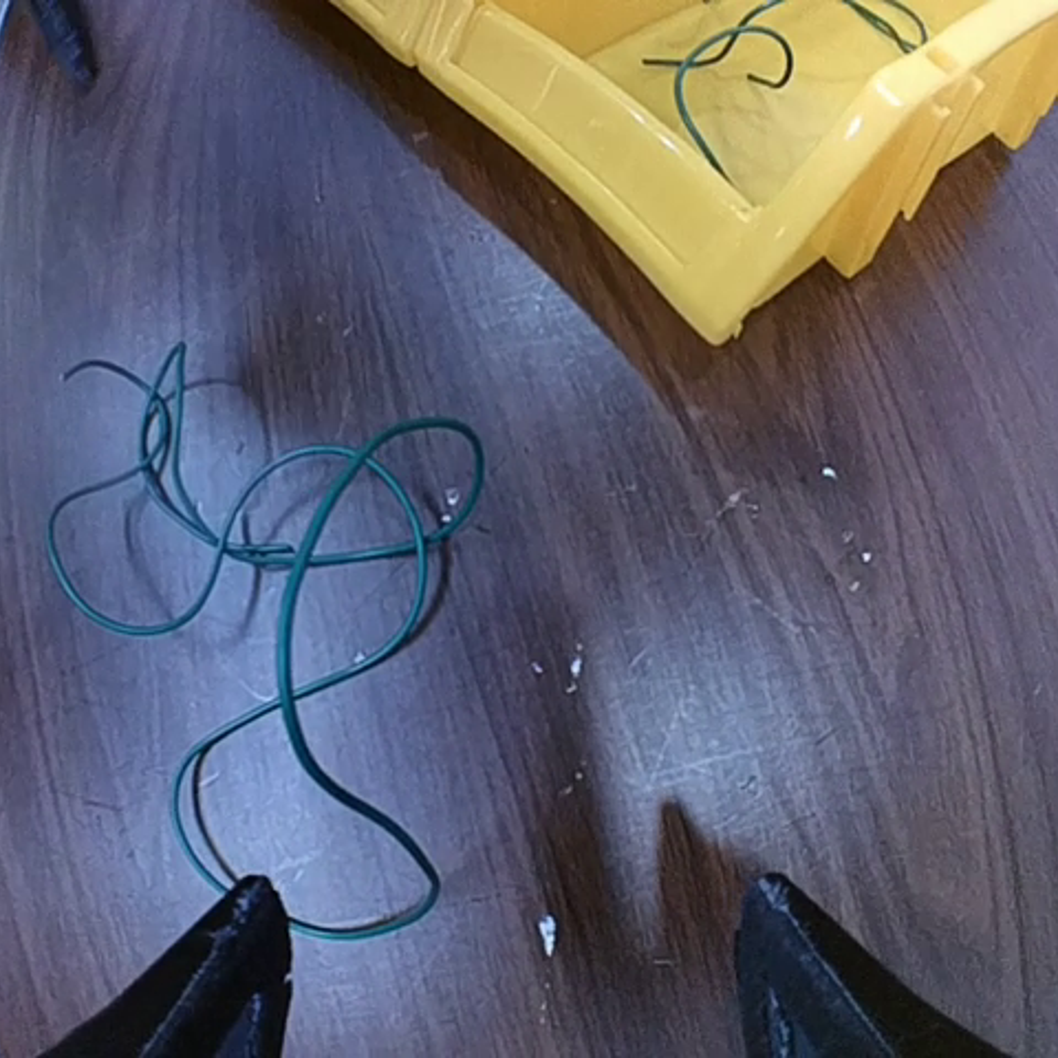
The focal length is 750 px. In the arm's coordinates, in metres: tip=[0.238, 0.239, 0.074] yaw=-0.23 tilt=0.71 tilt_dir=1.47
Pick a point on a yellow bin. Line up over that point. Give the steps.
Yellow bin: pixel (834, 153)
Spot straight below the gripper: (546, 856)
Error right in the image ≈ 0.063 m
Error up in the image ≈ 0.123 m
Image right, in the arm's axes = (cos(yaw), sin(yaw)) = (cos(-0.23), sin(-0.23)) = (0.974, -0.228)
Image up, in the arm's axes = (-sin(yaw), cos(yaw)) = (0.228, 0.974)
Move = error right × image right + error up × image up = 0.063 × (0.974, -0.228) + 0.123 × (0.228, 0.974) = (0.089, 0.105) m
Target = tip + move = (0.238, 0.239) + (0.089, 0.105) = (0.327, 0.344) m
Distance to move = √(0.089² + 0.105²) = 0.138 m
Lined up before the move (within 0.02 m)? 0.138 ≥ 0.02, so no
